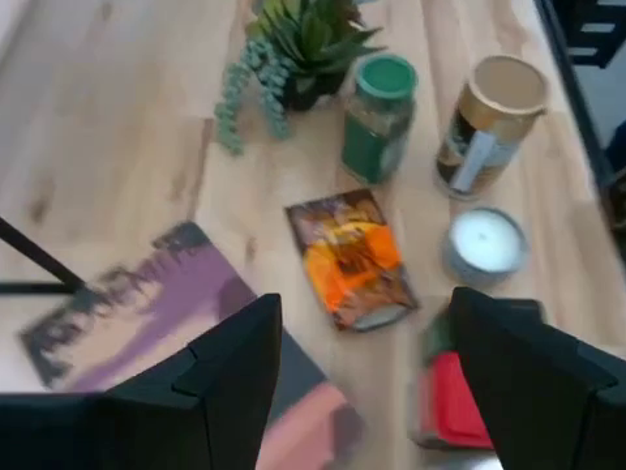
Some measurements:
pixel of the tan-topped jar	(489, 120)
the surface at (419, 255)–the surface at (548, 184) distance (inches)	5.8
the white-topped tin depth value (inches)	12.9
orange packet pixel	(351, 259)
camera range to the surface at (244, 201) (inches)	14.8
